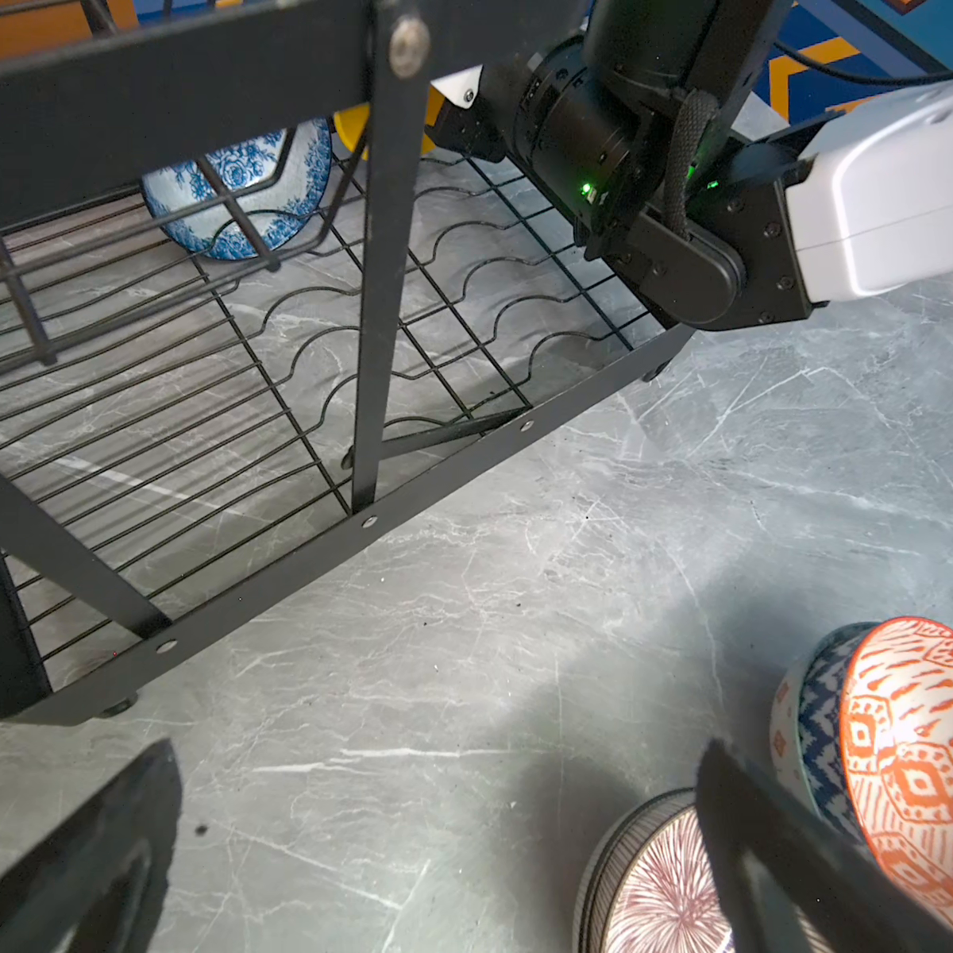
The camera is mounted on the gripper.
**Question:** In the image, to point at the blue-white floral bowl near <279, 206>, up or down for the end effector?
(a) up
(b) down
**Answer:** a

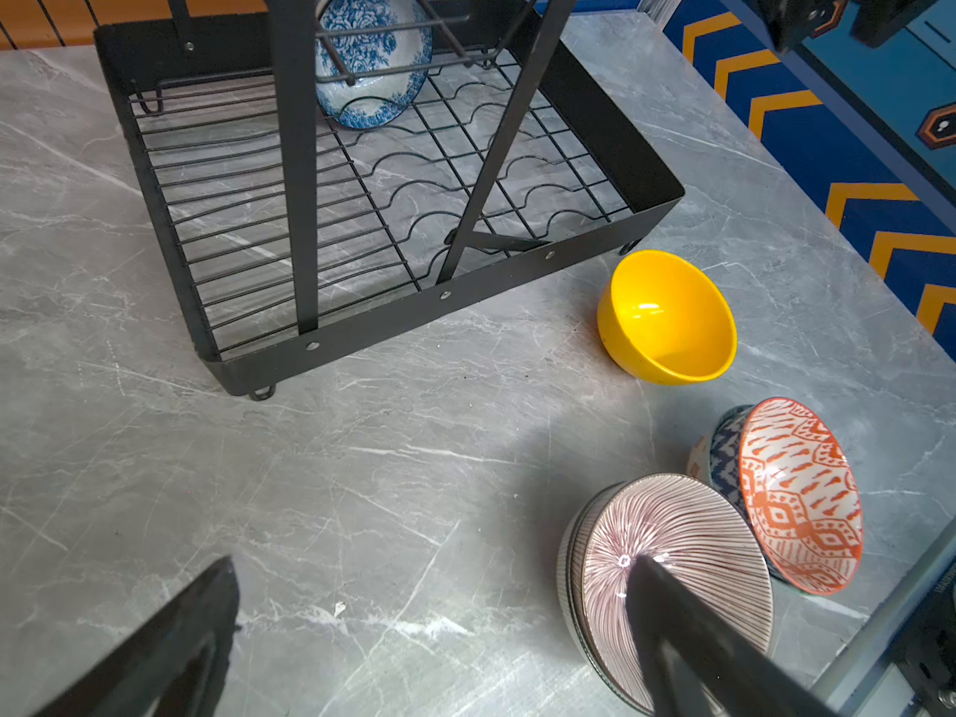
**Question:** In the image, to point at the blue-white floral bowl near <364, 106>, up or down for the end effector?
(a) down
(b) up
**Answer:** b

